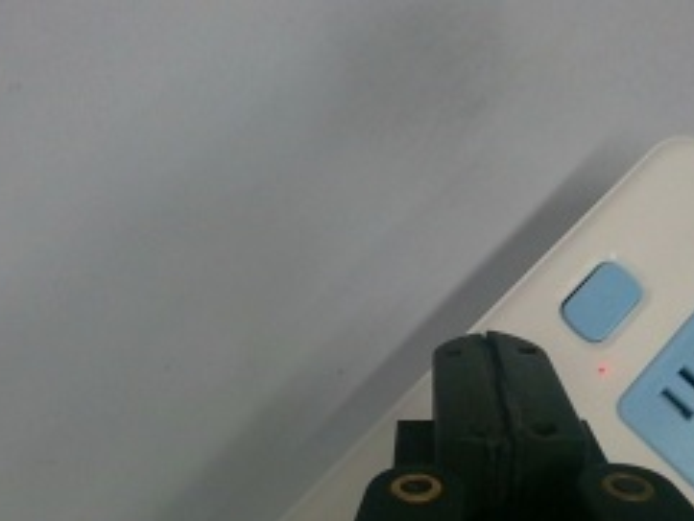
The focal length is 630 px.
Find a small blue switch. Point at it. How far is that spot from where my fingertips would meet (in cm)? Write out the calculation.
Where the fingertips would meet: pixel (479, 387), depth ≈ 11.4 cm
Small blue switch: pixel (603, 300), depth ≈ 13.2 cm
Forward = object depth − fingertip depth = 13.2 − 11.4 = 1.8 cm
Right of the fingertips ≈ 2.8 cm
Down from the fingertips ≈ -1.7 cm
Total distance = √(forward² + right² + down²) = √(1.8² + 2.8² + (-1.7)²) = 3.7 cm
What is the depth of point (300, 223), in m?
0.163
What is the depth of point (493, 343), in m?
0.101
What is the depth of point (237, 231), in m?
0.161
